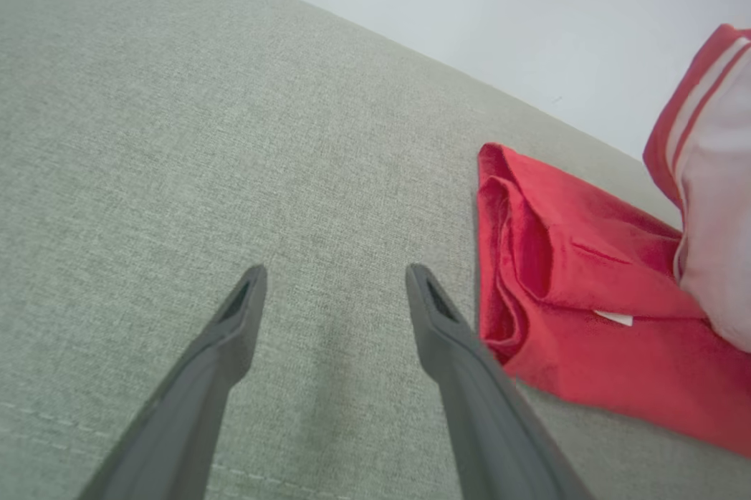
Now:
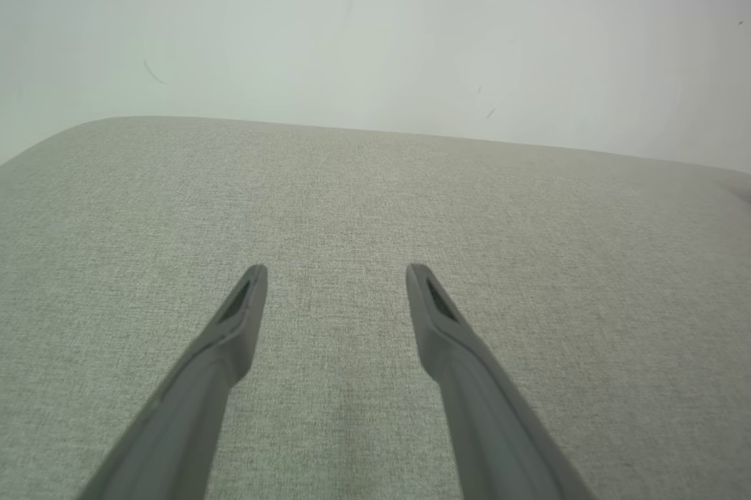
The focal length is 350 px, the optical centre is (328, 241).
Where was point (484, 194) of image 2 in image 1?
[562, 158]
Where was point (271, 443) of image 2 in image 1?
[347, 296]
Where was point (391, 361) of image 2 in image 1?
[467, 264]
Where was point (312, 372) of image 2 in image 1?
[394, 248]
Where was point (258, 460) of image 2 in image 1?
[333, 307]
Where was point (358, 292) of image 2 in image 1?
[443, 195]
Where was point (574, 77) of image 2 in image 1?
[656, 90]
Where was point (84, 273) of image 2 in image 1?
[169, 82]
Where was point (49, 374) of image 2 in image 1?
[126, 162]
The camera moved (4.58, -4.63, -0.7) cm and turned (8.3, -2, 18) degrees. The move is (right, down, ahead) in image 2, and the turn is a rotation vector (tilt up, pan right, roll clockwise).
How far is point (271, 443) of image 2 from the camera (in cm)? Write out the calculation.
In image 1: (347, 296)
Lens distortion: small
With the camera's turn undone = (347, 296) rotated by (-8.3, 2, -18) degrees = (385, 338)
Disparity in x = 385 - 271 = 114 px
Pixels from centre = 385 - 328 = 57 px
Depth = (focal length × move right - pixels from centre × move ahead) / disparity = (350 × 4.58 - 57 × (-0.7)) / 114 = (1603 - (-39.9)) / 114 = 1642.9 / 114 = 14.4 cm
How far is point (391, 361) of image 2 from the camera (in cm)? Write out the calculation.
In image 1: (467, 264)
Lens distortion: small
With the camera's turn undone = (467, 264) rotated by (-8.3, 2, -18) degrees = (491, 268)
Disparity in x = 491 - 391 = 100 px
Pixels from centre = 491 - 328 = 163 px
Depth = (focal length × move right - pixels from centre × move ahead) / disparity = (350 × 4.58 - 163 × (-0.7)) / 100 = (1603 - (-114.1)) / 100 = 1717.1 / 100 = 17.2 cm
